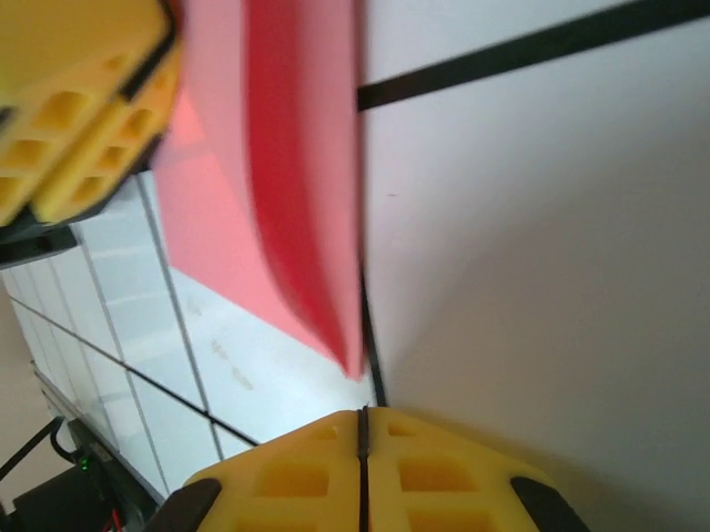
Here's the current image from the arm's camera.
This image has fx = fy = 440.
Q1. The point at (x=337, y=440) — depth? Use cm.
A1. 8 centimetres

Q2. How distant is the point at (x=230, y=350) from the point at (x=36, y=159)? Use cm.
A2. 8 centimetres

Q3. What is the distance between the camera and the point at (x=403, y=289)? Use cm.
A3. 8 centimetres

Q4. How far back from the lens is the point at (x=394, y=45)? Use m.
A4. 0.07 metres

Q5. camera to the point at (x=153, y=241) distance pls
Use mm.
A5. 160 millimetres

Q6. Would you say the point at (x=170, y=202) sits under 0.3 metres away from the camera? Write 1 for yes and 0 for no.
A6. 1

